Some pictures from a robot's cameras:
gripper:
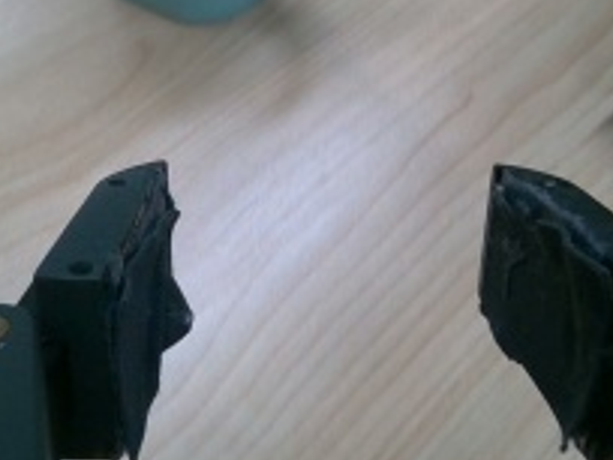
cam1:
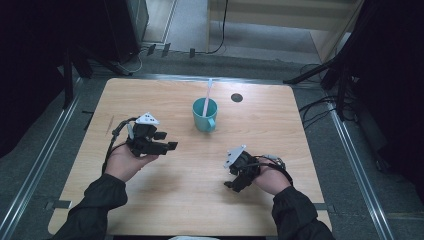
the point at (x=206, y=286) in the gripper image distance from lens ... 8.2 inches.
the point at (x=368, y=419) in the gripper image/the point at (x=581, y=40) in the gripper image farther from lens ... The point at (x=581, y=40) in the gripper image.
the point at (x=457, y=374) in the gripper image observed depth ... 8.6 inches.
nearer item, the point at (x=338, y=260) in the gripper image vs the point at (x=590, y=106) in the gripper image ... The point at (x=338, y=260) in the gripper image.
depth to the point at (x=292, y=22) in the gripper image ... 10.4 inches.
